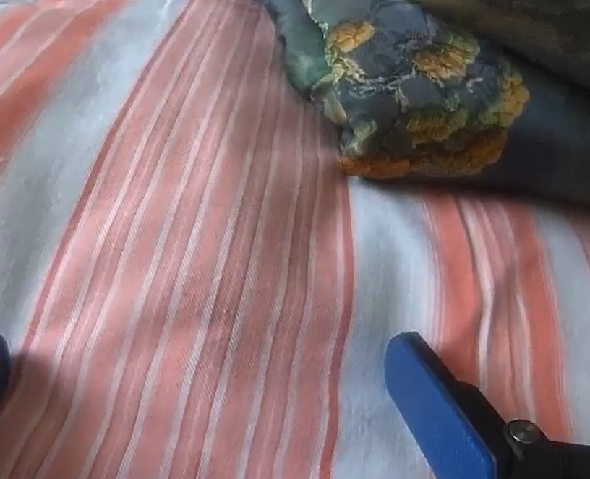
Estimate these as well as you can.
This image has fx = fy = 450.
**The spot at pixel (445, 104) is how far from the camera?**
Approximately 138 mm

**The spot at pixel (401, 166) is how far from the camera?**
Approximately 148 mm

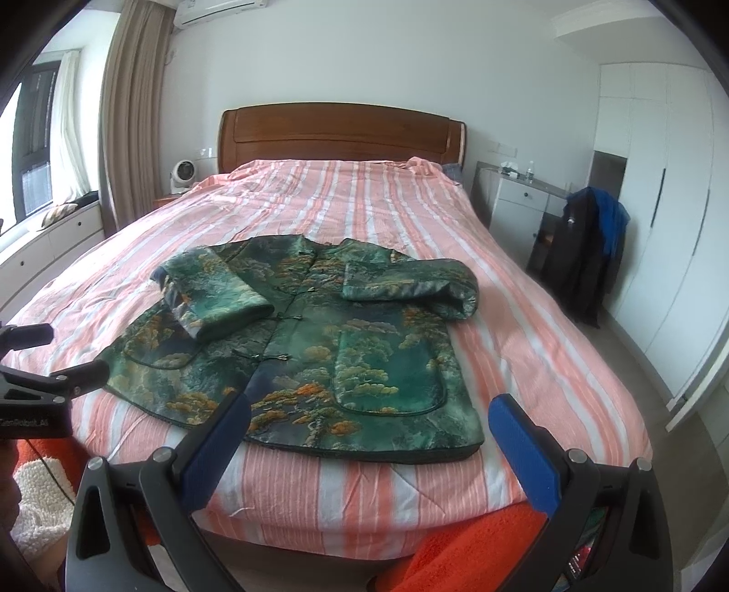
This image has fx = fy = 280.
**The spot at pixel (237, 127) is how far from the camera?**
Approximately 1679 mm

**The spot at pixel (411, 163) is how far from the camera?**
Approximately 1767 mm

